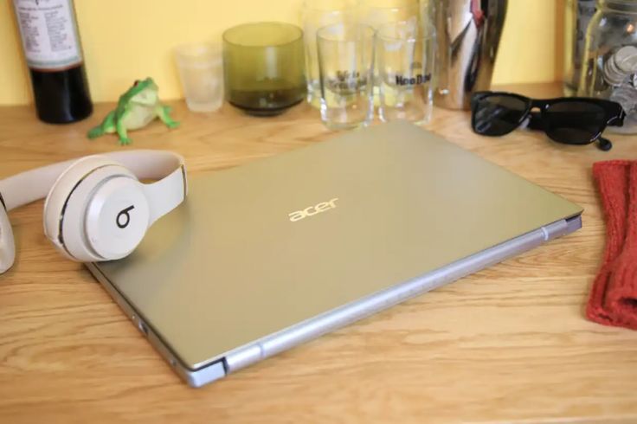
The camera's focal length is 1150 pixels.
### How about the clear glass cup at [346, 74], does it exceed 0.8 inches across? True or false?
True.

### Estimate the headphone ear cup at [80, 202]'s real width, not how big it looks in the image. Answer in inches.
2.8

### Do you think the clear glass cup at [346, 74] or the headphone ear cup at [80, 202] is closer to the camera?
headphone ear cup

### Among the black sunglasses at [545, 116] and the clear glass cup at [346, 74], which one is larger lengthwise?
black sunglasses

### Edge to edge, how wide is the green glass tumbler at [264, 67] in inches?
3.3

